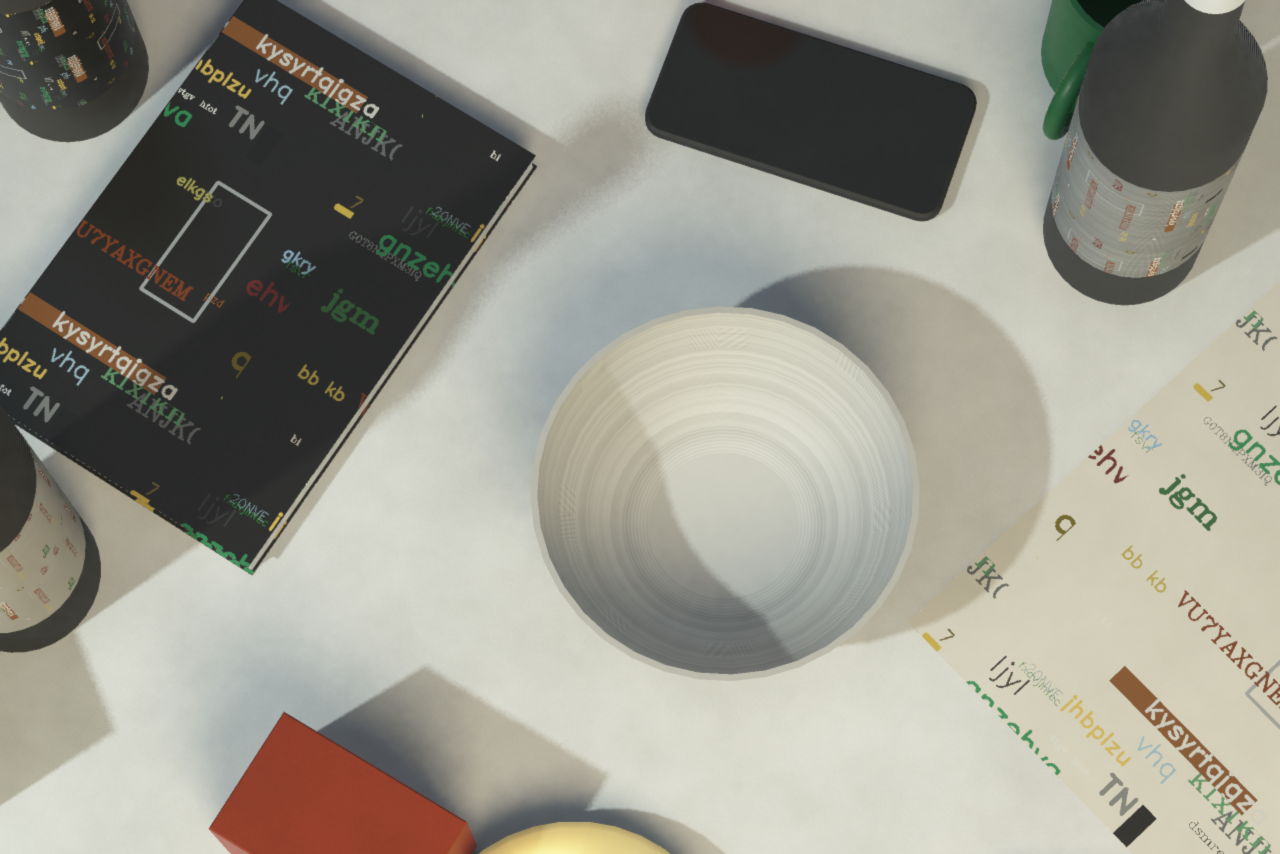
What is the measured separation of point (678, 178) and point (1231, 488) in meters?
0.303

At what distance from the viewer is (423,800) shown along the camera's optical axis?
1376mm

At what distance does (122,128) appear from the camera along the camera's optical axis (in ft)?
5.057

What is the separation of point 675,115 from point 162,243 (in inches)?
10.01

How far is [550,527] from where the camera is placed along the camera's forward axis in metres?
1.430

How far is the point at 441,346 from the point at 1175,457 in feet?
1.152

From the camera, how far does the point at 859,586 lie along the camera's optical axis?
1.437 m

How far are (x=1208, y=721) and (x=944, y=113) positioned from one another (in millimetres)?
319

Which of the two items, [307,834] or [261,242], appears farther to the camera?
[261,242]

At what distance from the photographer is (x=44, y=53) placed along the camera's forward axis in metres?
1.440

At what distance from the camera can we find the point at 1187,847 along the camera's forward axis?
1.429 m

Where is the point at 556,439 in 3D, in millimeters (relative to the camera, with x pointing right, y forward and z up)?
(-38, 1438, -6)

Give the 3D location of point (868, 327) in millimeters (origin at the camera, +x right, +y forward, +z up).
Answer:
(109, 1504, 47)

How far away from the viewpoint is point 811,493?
1.475 m

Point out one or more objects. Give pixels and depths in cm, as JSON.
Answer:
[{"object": "phone", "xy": [811, 111], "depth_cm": 152.8}]

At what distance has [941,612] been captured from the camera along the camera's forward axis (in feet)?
4.800

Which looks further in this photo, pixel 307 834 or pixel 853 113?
pixel 853 113
